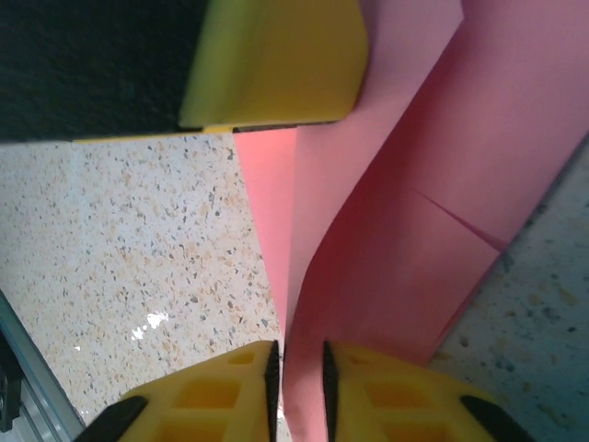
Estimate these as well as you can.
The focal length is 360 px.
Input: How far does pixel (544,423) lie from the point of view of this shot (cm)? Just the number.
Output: 7
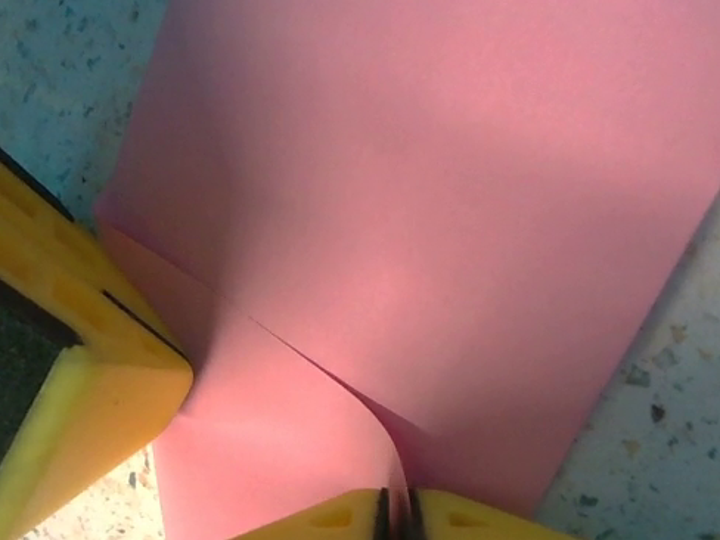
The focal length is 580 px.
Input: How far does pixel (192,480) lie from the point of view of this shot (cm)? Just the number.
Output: 11
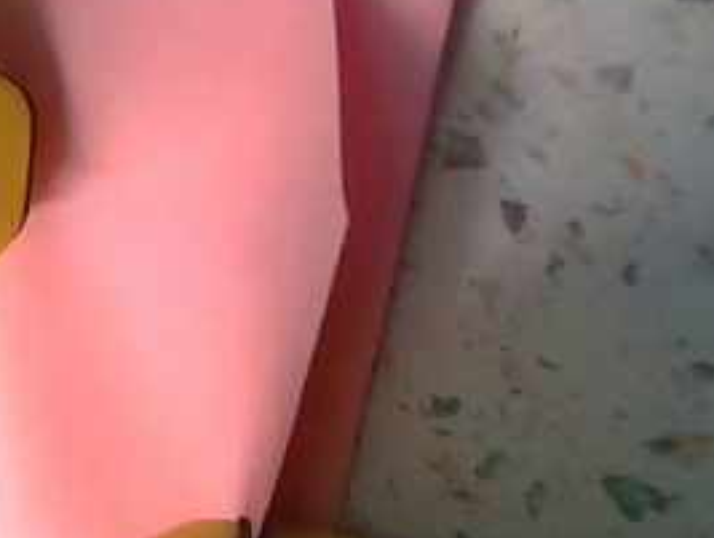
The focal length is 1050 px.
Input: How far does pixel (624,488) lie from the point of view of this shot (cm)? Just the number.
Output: 8
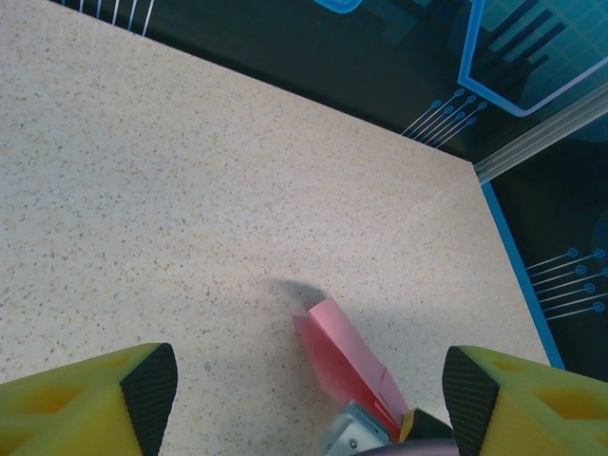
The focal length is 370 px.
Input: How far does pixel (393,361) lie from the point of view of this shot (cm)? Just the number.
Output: 48
